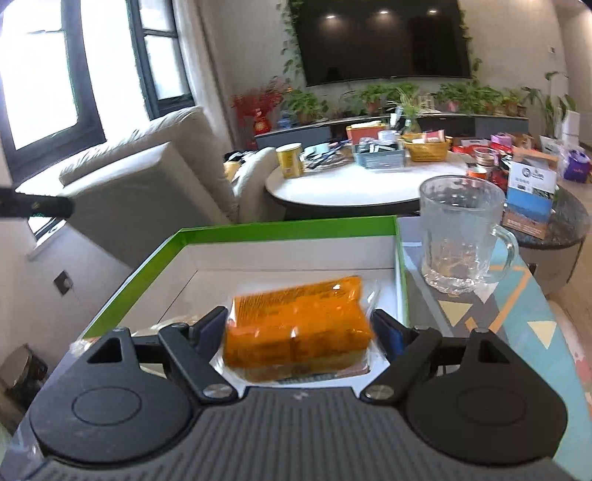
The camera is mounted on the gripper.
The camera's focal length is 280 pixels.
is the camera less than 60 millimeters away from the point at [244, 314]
No.

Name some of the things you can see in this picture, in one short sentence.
There is an open box, an orange packet, a glass mug, an armchair, a round white table, potted plants and a wall-mounted screen.

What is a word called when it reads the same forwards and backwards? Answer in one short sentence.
It is called a palindrome.

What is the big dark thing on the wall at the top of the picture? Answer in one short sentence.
It is a large flat screen that looks like a television.

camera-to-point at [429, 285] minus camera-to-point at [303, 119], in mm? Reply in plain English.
-2007 millimeters.

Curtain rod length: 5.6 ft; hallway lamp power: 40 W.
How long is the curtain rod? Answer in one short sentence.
The curtain rod is 5.6 ft long.

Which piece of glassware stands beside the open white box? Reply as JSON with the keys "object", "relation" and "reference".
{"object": "glass mug", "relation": "next to", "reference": "open white box"}

